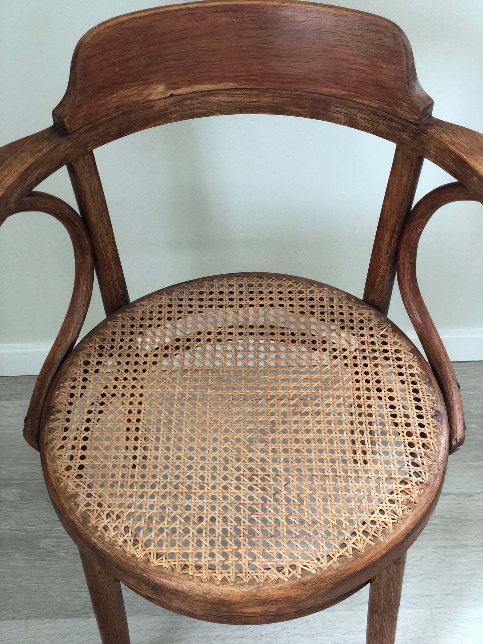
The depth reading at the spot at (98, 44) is 83.5 centimeters.
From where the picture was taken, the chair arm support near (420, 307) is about 90.3 centimeters away.
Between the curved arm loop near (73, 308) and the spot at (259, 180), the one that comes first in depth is the curved arm loop near (73, 308).
